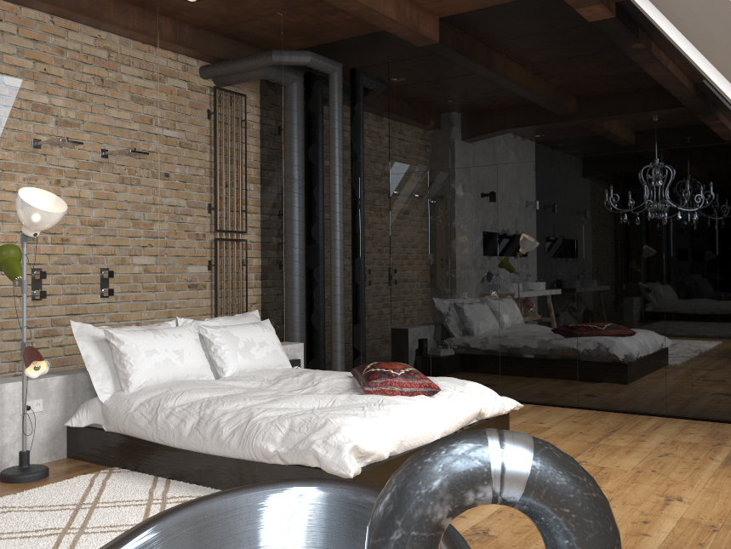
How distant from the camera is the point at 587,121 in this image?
19.7 feet

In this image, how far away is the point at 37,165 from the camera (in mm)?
4582

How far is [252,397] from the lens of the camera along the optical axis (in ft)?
13.8

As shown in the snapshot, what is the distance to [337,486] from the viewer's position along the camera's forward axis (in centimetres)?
181

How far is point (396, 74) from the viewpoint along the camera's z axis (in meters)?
6.97

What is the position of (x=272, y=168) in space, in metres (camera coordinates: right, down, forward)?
(-0.80, -0.91, 6.44)

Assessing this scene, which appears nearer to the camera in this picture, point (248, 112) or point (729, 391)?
point (729, 391)

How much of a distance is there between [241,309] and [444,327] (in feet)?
5.98

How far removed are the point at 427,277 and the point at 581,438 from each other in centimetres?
227

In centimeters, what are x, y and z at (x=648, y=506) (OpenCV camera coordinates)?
(131, 108, 356)

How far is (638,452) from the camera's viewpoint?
4.61 metres

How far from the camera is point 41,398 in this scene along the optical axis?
4.38 metres

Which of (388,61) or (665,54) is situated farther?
(388,61)

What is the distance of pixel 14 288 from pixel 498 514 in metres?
3.04

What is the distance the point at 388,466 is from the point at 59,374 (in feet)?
7.14

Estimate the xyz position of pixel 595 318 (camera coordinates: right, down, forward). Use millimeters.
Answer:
(1807, 347, 5997)

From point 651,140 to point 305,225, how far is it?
336cm

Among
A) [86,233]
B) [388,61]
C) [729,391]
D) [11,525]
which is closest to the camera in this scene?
[11,525]

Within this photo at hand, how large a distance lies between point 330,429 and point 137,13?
3.38 metres

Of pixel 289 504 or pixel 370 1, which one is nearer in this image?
pixel 289 504

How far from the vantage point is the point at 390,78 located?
7.00m

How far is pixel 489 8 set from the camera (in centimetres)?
645

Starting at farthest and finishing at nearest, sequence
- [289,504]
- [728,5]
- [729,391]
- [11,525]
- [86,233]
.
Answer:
1. [729,391]
2. [86,233]
3. [11,525]
4. [289,504]
5. [728,5]
